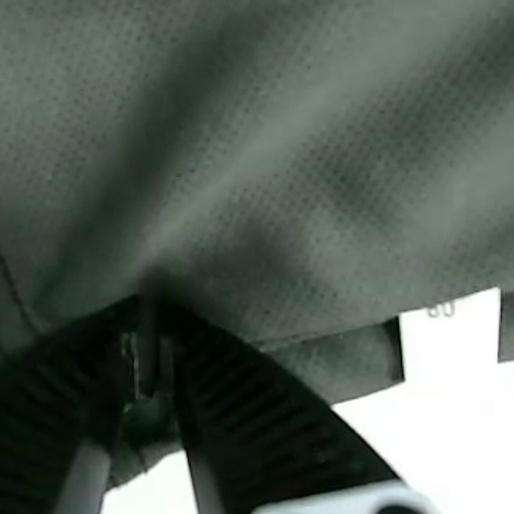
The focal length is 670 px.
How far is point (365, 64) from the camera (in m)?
0.11
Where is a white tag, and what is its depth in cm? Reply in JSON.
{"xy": [449, 322], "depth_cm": 12.6}
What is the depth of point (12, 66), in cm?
11.1
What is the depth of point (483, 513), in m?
0.15
